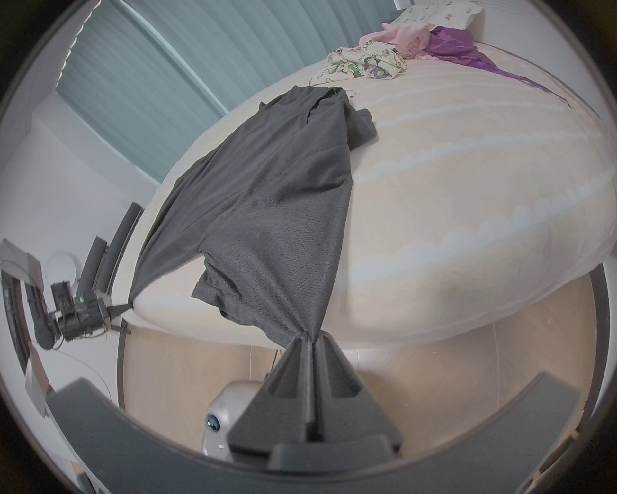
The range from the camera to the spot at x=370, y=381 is 37 centimeters.
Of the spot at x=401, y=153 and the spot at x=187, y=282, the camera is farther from the spot at x=187, y=282.
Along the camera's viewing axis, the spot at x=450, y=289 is 8 centimeters out.
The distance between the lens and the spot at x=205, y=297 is 13 centimeters.
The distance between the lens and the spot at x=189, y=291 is 17 centimeters.
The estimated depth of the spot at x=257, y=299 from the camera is 12 centimeters.
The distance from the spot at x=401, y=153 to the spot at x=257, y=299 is 17 centimeters.
